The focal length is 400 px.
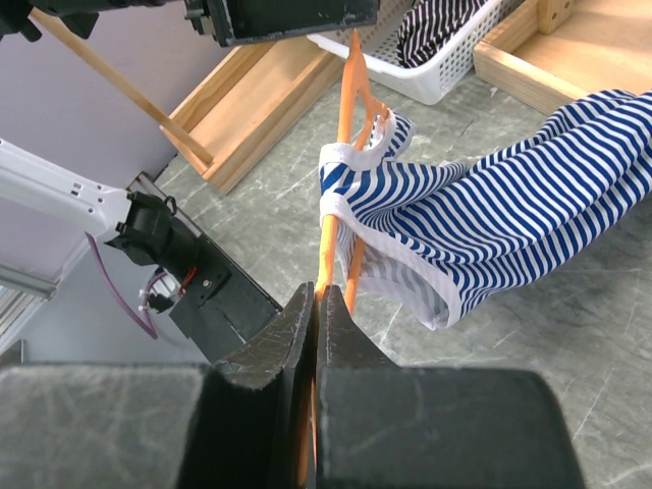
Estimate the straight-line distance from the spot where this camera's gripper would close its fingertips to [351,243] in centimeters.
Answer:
4.6

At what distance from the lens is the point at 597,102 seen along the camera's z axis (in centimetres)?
39.7

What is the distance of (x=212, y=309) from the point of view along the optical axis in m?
0.593

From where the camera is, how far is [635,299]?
37.7cm

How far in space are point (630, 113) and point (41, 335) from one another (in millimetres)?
956

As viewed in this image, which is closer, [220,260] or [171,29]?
[220,260]

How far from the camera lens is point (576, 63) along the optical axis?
0.507m

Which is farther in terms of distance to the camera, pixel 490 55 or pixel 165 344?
pixel 165 344

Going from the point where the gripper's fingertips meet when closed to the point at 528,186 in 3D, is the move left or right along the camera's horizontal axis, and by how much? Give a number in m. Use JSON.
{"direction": "right", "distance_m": 0.169}

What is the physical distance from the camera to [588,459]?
1.125ft

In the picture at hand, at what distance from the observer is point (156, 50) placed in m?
0.749

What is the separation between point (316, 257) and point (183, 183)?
0.361 meters

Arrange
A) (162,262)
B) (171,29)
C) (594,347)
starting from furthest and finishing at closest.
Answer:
(171,29) > (162,262) > (594,347)

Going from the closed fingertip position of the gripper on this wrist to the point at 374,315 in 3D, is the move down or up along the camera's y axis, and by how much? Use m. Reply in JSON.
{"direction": "down", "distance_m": 0.069}

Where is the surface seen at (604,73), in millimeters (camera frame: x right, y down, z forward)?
(332, -207, 484)

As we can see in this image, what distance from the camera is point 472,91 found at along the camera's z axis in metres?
0.564

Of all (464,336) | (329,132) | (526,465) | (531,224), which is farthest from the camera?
(329,132)

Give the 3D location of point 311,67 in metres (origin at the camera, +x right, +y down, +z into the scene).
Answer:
(-0.037, -0.291, 0.662)

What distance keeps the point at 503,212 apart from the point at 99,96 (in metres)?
0.739

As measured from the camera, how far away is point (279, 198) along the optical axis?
637 mm

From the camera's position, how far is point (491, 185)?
333 millimetres

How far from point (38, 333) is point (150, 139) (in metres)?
0.437

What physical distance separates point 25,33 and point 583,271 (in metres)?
0.504

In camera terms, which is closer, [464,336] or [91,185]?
[464,336]

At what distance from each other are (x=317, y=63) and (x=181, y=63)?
31.0cm

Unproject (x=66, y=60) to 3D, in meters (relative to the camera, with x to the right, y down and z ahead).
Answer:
(-0.453, -0.309, 0.670)

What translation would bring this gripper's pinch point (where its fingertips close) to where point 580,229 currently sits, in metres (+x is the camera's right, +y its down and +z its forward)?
(0.213, -0.029, 0.185)
